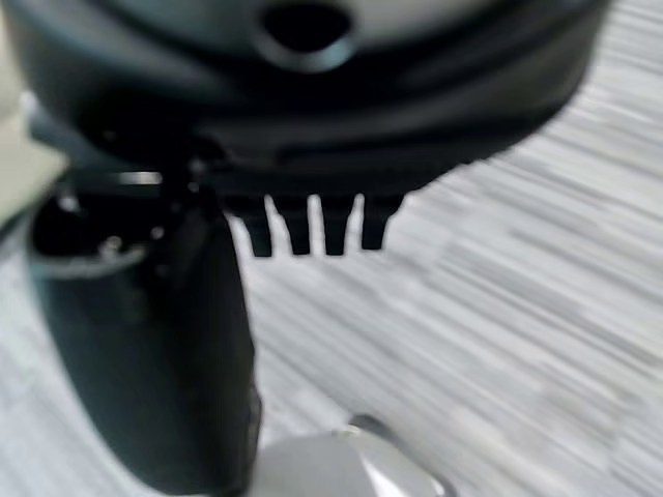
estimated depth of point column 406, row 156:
6.2 cm
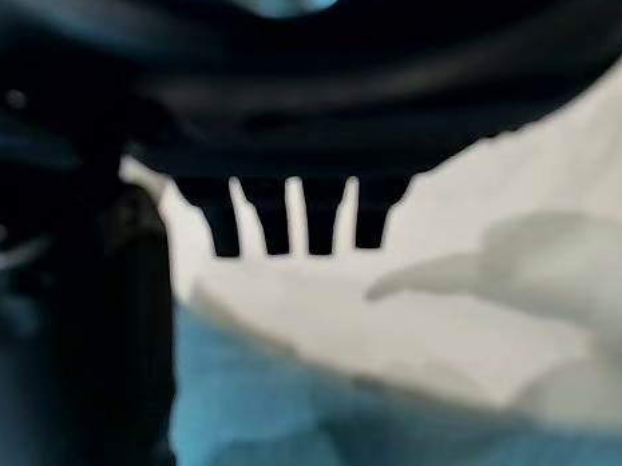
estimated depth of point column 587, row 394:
21.7 cm
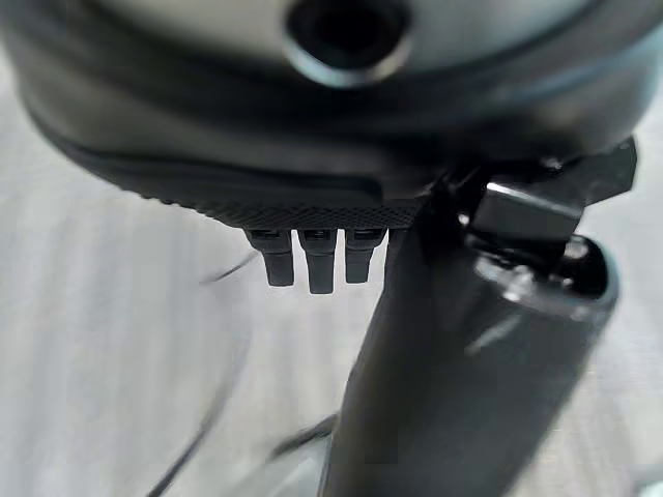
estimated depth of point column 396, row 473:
9.5 cm
